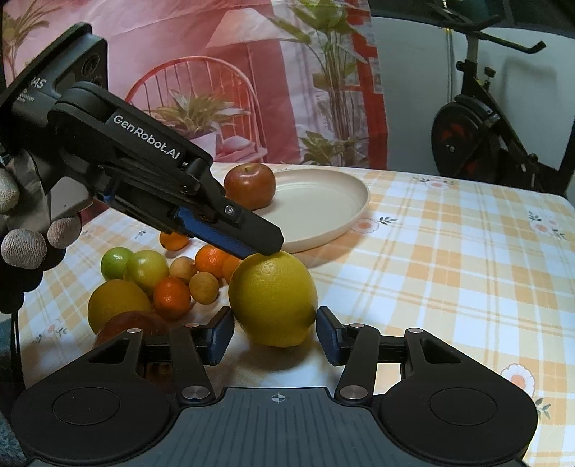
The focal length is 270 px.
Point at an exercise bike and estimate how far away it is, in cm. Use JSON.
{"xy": [476, 144], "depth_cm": 84.3}
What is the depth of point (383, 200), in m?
0.32
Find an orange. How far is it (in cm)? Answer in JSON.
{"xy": [172, 299], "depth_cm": 20.0}
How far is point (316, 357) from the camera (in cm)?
16.3
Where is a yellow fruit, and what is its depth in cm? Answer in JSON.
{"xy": [114, 297], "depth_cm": 17.3}
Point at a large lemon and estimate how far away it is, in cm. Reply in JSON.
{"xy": [272, 294], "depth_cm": 12.8}
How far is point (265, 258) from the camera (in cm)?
13.9
